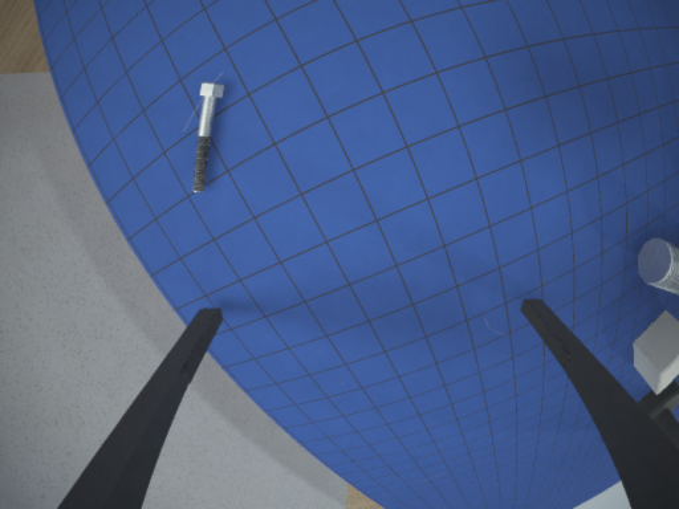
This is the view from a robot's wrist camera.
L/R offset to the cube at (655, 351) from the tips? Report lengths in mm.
Right by 163mm.
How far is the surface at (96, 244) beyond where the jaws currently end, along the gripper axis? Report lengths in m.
0.210m.
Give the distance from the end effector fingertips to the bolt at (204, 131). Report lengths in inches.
3.0in.
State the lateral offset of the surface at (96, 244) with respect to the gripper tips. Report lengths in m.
Left by 0.351m.
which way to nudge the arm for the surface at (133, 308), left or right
Left.
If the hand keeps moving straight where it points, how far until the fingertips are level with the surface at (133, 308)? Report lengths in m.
0.201m.
